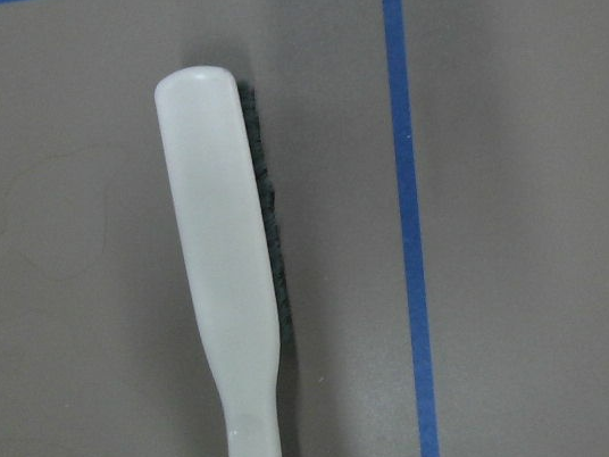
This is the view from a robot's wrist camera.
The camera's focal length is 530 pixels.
**distance from camera to point (469, 330), in inches?**
11.2

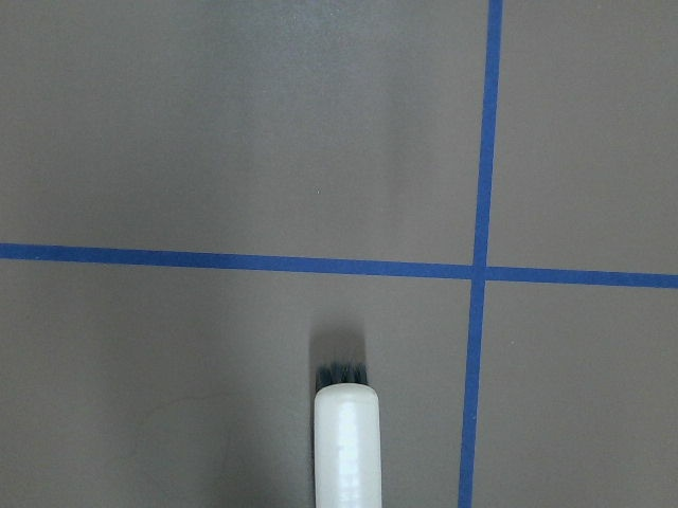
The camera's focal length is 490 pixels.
**distance from camera to point (321, 274), in inches?**
13.1

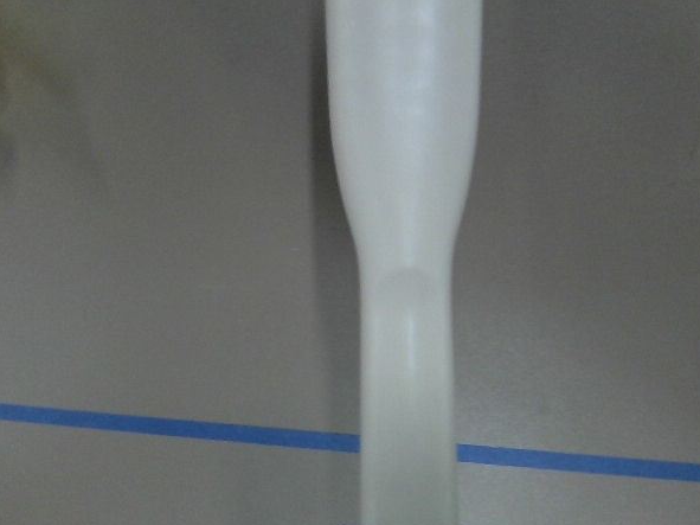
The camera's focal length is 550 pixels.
**distance from camera to point (419, 435), in inches?**
4.9

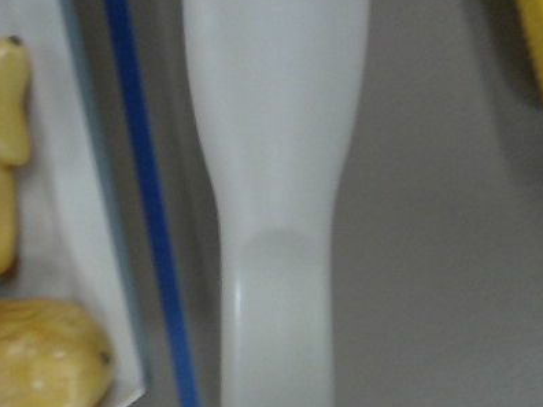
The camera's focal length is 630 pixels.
**distance from camera to point (377, 115), in inches?**
10.5

